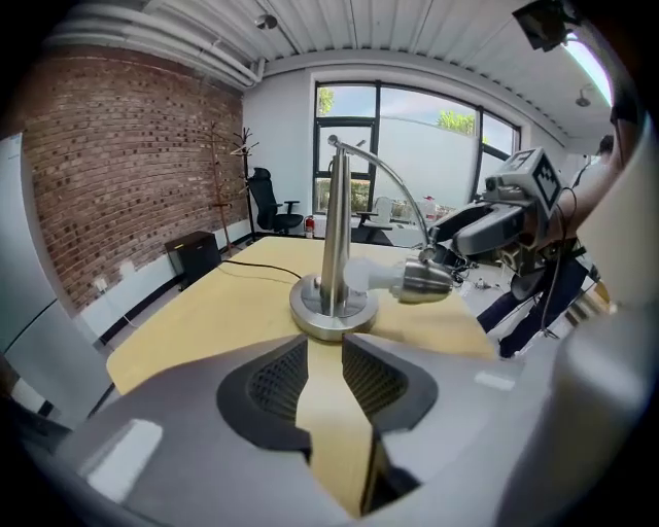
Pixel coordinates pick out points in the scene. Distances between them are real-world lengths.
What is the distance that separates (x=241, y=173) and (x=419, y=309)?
2880 mm

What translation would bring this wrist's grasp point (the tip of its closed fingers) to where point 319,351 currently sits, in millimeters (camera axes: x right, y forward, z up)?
(-15, 74, -67)

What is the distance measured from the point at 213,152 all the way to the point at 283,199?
1174 millimetres

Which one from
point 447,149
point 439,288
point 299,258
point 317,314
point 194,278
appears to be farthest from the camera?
point 447,149

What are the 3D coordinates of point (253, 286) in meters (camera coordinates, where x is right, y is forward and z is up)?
(-0.149, 0.304, -0.058)

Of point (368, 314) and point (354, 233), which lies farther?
point (354, 233)

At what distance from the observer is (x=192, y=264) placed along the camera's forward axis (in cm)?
116.9

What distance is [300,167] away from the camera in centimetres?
204.7

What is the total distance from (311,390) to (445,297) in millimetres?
179

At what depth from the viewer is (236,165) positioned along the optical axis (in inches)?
79.10

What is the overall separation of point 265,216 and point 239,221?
2.592ft

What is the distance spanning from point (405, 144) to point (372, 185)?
81.6 centimetres

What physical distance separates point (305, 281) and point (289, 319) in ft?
0.238

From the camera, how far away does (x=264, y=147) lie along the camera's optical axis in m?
1.979

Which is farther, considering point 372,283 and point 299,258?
point 299,258

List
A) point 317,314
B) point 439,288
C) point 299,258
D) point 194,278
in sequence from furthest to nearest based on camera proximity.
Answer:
1. point 194,278
2. point 299,258
3. point 317,314
4. point 439,288

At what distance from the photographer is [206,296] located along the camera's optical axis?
0.262 metres

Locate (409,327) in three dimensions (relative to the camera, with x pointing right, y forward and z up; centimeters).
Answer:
(13.3, 21.5, -10.9)

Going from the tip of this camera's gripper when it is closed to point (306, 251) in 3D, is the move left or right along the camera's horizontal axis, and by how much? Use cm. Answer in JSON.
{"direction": "left", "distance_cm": 6.6}

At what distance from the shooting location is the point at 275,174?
2137mm

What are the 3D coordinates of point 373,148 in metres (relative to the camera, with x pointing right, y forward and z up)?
(0.713, 1.947, 1.635)

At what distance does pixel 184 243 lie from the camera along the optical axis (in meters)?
1.136

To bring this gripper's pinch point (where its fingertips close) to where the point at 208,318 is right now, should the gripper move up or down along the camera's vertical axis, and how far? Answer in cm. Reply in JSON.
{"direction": "down", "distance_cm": 4.7}

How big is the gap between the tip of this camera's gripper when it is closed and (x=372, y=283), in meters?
0.084

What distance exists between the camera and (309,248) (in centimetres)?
50.0

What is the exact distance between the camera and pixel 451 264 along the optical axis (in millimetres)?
1753

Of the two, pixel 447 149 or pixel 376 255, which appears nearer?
pixel 376 255
